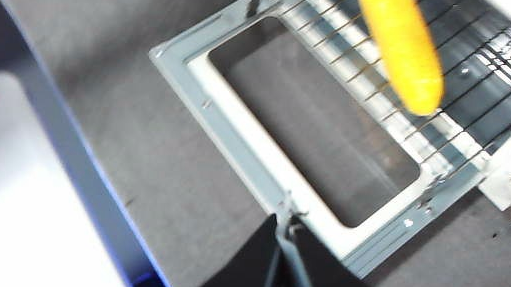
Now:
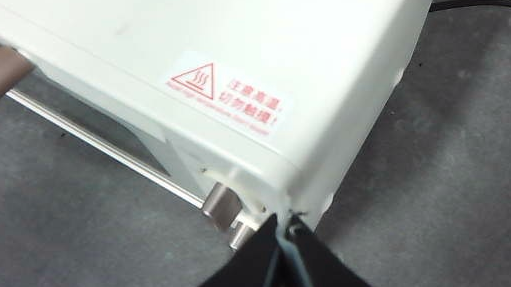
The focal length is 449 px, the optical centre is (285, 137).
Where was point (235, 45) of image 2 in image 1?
out of view
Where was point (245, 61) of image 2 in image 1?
out of view
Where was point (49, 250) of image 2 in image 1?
[314, 159]
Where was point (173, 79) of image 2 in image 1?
out of view
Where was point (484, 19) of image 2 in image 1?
out of view
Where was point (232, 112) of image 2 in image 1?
out of view
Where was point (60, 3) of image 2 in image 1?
out of view
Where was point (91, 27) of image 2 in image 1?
out of view
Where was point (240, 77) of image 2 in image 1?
out of view
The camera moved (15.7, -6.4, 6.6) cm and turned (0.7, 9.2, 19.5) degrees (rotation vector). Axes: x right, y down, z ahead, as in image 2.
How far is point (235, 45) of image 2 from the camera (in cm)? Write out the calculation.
Match in image 1: out of view, so can't triangulate
Depth by eye ≈ 20.2 cm
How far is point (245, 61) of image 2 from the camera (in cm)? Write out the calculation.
Match in image 1: out of view, so can't triangulate
Depth by eye ≈ 19.8 cm
